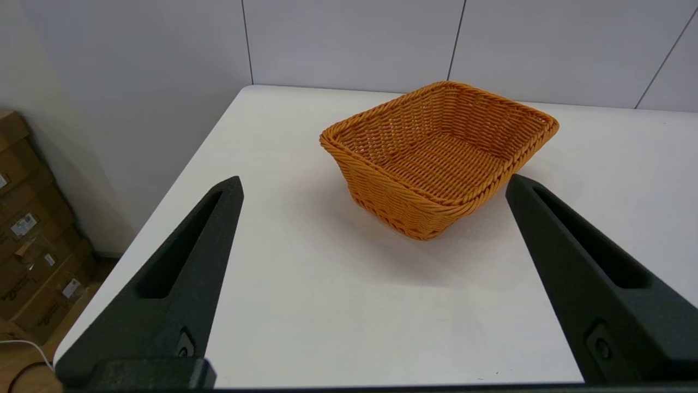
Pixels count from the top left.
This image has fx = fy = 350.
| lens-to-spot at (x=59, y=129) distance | 82 cm |
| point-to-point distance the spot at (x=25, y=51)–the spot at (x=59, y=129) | 18 cm |
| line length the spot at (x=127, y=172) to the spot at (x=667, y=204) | 111 cm |
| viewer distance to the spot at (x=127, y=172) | 89 cm |
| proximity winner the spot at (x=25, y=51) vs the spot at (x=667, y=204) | The spot at (x=667, y=204) |
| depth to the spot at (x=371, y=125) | 48 cm |
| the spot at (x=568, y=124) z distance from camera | 68 cm |
